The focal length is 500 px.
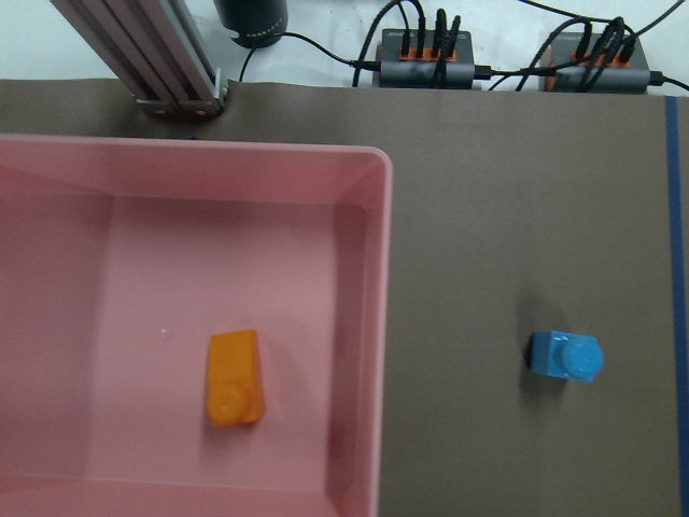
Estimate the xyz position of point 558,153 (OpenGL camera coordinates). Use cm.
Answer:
(17.5, 8.5, -41.1)

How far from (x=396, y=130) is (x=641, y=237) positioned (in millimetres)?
215

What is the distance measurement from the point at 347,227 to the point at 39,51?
0.429 meters

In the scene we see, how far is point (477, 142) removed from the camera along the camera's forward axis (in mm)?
413

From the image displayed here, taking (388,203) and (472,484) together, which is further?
(472,484)

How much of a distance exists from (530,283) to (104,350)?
0.337 metres

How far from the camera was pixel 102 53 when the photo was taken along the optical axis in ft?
1.093

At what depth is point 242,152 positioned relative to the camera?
12.32 inches

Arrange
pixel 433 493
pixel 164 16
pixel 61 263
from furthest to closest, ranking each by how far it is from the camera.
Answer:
1. pixel 61 263
2. pixel 433 493
3. pixel 164 16

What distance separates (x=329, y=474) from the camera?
0.371 meters

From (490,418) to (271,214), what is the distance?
232 mm

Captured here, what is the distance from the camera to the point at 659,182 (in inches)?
15.99

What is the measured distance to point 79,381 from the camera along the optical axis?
383 millimetres

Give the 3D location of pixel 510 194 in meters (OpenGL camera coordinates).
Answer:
(0.134, 0.051, -0.406)

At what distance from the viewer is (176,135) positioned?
415 mm

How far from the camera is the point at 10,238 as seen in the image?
0.402 meters

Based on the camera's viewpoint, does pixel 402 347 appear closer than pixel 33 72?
Yes

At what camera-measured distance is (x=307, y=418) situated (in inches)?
14.86

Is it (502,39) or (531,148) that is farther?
(502,39)

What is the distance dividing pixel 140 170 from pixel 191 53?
8.8cm

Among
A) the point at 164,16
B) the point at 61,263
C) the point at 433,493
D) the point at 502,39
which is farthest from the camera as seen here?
the point at 502,39

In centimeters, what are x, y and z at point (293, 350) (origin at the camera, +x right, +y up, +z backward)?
(-4.1, -7.3, -38.6)

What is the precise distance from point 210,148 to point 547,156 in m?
0.270
